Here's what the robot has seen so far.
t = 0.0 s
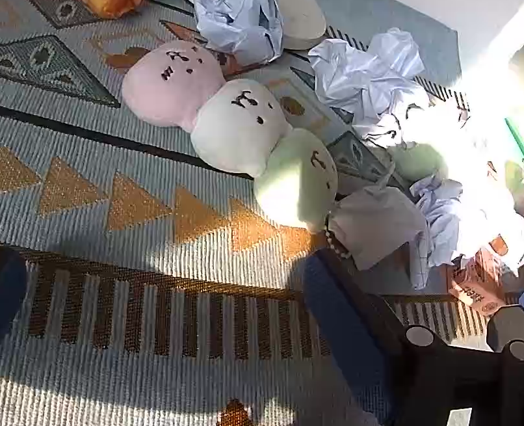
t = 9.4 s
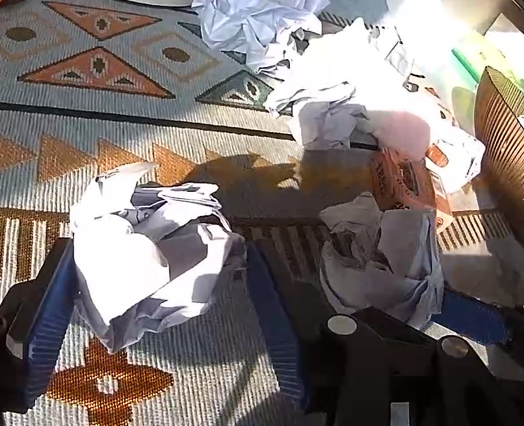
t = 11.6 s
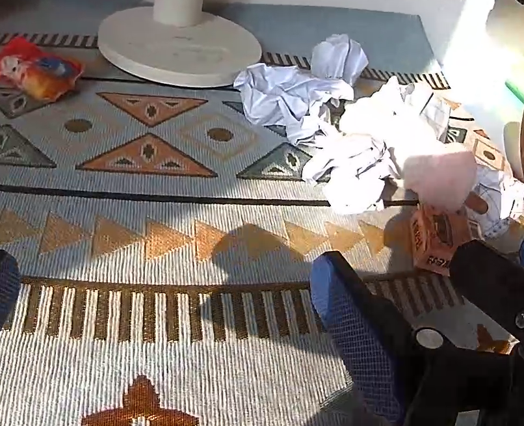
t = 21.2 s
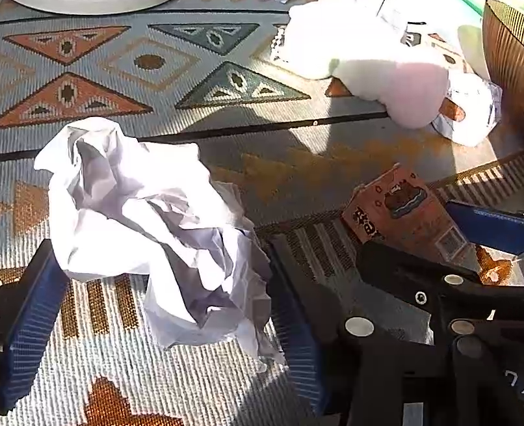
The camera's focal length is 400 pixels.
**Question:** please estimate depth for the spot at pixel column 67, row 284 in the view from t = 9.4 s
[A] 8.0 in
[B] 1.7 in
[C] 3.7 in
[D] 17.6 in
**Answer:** C

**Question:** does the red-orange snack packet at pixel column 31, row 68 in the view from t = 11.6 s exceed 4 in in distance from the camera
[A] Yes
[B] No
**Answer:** A

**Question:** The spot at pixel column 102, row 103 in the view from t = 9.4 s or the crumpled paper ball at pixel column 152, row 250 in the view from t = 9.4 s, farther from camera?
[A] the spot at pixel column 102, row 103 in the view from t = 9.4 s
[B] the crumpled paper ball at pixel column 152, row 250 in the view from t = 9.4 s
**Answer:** A

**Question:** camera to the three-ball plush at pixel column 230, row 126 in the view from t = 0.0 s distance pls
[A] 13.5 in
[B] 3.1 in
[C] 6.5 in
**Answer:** C

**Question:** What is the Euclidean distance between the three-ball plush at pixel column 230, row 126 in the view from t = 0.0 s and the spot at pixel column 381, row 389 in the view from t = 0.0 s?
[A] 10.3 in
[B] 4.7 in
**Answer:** B

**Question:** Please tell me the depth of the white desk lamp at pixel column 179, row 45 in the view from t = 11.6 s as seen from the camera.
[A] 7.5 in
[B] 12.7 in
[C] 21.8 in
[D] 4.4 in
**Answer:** B

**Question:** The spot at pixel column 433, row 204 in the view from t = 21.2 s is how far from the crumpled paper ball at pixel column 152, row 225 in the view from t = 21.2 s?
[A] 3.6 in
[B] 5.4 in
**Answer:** B

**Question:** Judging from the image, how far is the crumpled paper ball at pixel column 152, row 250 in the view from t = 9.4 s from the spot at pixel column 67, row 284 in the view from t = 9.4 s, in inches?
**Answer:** 1.0 in.

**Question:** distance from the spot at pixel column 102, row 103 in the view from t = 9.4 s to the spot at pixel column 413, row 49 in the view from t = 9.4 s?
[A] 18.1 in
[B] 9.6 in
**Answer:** A

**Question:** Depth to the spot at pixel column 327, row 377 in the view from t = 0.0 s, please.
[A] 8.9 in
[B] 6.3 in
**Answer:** B

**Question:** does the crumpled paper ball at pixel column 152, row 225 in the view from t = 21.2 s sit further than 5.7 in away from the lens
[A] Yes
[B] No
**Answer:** B

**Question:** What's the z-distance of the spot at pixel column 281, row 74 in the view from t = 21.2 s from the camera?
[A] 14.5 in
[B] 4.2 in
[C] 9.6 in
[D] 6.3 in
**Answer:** C

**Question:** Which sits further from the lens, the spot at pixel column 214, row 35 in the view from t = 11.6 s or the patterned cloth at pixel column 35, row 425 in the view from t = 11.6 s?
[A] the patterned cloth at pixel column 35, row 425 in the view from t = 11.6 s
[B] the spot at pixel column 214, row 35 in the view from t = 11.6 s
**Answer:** B

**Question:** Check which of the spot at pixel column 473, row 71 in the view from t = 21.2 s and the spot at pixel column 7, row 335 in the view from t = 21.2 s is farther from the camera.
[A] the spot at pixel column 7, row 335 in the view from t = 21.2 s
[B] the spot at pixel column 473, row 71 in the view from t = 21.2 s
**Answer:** B

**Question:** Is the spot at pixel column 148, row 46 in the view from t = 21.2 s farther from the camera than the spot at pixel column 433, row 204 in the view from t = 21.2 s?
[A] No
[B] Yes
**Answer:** B

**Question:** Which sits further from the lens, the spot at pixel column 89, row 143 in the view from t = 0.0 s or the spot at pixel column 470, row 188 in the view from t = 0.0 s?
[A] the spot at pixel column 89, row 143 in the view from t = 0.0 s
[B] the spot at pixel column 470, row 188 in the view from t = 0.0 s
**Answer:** B

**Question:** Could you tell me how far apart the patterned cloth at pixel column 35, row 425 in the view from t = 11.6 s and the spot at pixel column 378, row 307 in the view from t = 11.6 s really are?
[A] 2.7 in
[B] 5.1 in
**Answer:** B

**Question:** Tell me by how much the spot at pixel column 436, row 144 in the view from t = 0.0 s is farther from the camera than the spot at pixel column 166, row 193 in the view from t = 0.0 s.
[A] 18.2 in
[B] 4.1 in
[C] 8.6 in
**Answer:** B

